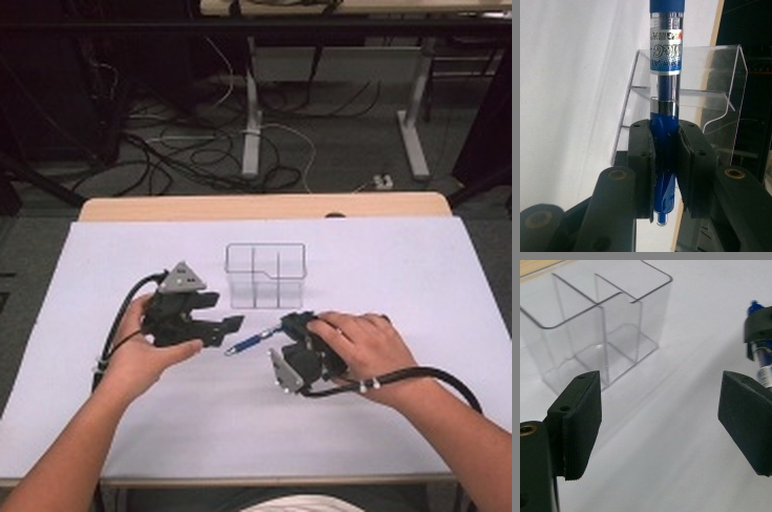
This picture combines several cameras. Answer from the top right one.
Can you see whether the pen seen at x=664, y=130 or the spot at x=739, y=155 is farther from the camera? Use a full sentence.

From the camera's viewpoint, the farther of the pen seen at x=664, y=130 and the spot at x=739, y=155 is the spot at x=739, y=155.

I want the one farther from the camera, the spot at x=745, y=152 or the spot at x=553, y=63. Use a full sentence.

Out of the spot at x=745, y=152 and the spot at x=553, y=63, the one further from the camera is the spot at x=745, y=152.

how far is the spot at x=739, y=155 from the pen seen at x=664, y=130 in real life
Use a full sentence.

Measured in 3D, the distance from the pen seen at x=664, y=130 to the spot at x=739, y=155 is 162.5 cm.

What's the camera depth reading for the spot at x=684, y=58? Use a full sentence.

Relative to the camera, the spot at x=684, y=58 sits at a depth of 21.0 cm.

Determine the distance from the spot at x=616, y=79 to the spot at x=745, y=152. Use a full sentence.

The Euclidean distance from the spot at x=616, y=79 to the spot at x=745, y=152 measures 153.3 cm.

how far apart the spot at x=684, y=58 and the spot at x=648, y=77
Use a full sentence.

Measured in 3D, the distance from the spot at x=684, y=58 to the spot at x=648, y=77 is 3.8 cm.

